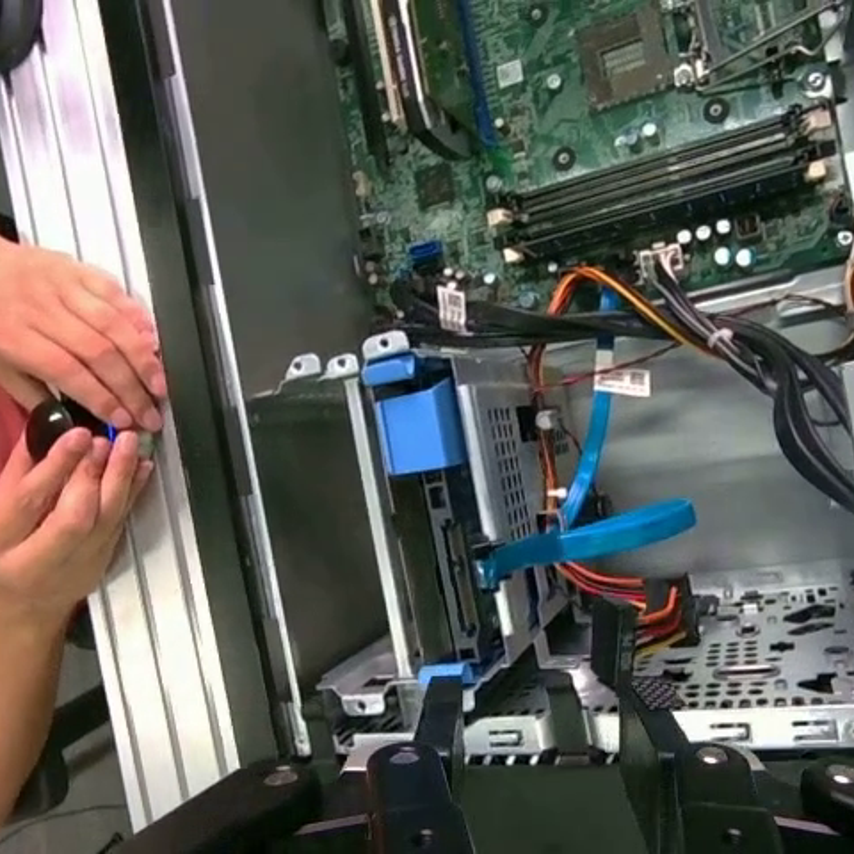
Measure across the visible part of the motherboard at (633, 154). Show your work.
True size ~ 25.3 cm
Opposite edges: (351, 154), (838, 154)
Apparent size = 838 - 351 = 487 px
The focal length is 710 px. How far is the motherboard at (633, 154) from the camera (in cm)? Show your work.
Depth = focal length * true size / apparent size = 710 * 25.3 / 487 = 36.9 cm
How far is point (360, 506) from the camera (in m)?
0.352
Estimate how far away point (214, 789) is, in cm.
10.4
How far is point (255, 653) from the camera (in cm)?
24.9
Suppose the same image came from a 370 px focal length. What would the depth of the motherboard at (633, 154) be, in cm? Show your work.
Depth = focal length * true size / apparent size = 370 * 25.3 / 487 = 19.2 cm
